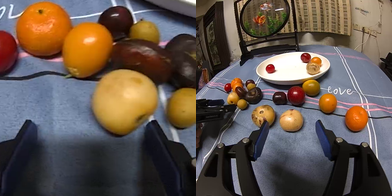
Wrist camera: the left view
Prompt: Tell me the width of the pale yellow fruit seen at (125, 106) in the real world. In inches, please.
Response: The pale yellow fruit seen at (125, 106): about 1.5 in.

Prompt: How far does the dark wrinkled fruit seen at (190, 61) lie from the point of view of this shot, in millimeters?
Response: The depth is 130 mm.

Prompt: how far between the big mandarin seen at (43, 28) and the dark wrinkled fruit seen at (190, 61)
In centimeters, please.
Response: About 10.7 cm.

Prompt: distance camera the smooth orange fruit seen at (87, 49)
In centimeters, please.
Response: Somewhere near 12.8 cm.

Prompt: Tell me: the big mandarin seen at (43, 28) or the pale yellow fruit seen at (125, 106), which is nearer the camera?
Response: The pale yellow fruit.

